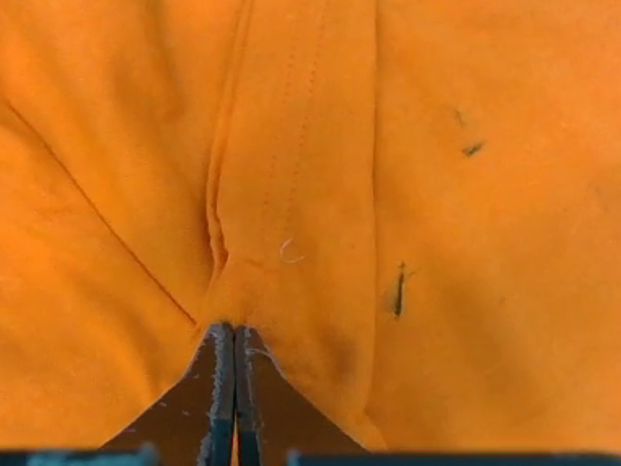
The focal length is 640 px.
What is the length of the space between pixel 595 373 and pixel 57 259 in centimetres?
14.7

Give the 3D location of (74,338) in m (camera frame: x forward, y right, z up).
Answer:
(0.157, -0.060, -0.027)

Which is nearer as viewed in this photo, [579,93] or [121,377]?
[121,377]

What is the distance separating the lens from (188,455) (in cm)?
7.5

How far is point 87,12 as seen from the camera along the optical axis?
151mm

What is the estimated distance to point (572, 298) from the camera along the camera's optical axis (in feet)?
0.599

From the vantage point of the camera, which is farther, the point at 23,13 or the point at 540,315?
the point at 540,315

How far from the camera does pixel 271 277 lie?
0.163 m

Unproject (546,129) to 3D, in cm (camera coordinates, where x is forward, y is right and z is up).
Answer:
(18.8, 6.6, 2.9)

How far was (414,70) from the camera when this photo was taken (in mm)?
184

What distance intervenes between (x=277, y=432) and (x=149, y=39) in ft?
0.374

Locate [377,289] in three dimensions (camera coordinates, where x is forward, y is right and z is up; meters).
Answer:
(0.174, 0.018, -0.015)

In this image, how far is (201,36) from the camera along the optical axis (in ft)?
0.564

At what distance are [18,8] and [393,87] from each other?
0.100 metres

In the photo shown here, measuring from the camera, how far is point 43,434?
0.153 metres

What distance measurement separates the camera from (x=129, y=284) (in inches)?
6.32

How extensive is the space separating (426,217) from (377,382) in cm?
4.6

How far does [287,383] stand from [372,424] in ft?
0.232

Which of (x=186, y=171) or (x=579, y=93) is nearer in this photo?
(x=186, y=171)

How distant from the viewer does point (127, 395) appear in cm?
15.7

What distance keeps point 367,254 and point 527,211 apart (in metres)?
0.049
